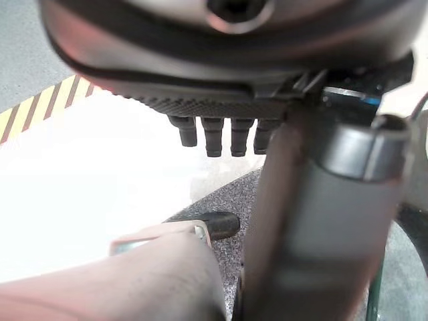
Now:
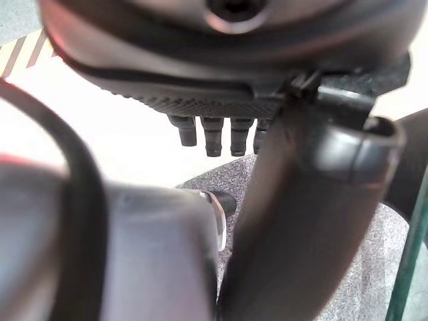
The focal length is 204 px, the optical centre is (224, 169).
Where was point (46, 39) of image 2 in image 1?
[59, 94]
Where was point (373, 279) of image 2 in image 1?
[385, 283]
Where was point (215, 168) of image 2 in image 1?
[217, 189]
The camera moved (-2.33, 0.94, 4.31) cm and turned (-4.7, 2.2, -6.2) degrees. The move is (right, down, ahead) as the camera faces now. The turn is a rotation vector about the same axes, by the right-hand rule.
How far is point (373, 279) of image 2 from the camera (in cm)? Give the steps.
Same point in image 1: (385, 283)
Lens distortion: small
Without the rotation = (385, 283) rotated by (4.7, -2.2, 6.2) degrees = (355, 274)
Disparity in x = 355 - 373 = -18 px
Pixels from centre = 355 - 224 = 131 px
Depth = (focal length * move right - pixels from centre * move ahead) / disparity = (204 * (-2.33) - 131 * 4.31) / (-18) = (-475.32 - 564.61) / (-18) = -1039.93 / (-18) = 57.8 cm
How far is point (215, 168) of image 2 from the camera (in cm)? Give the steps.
Same point in image 1: (217, 189)
Lens distortion: small
Without the rotation = (217, 189) rotated by (4.7, -2.2, 6.2) degrees = (208, 171)
Disparity in x = 208 - 215 = -7 px, too small to triangulate
Depth: about 54.0 cm
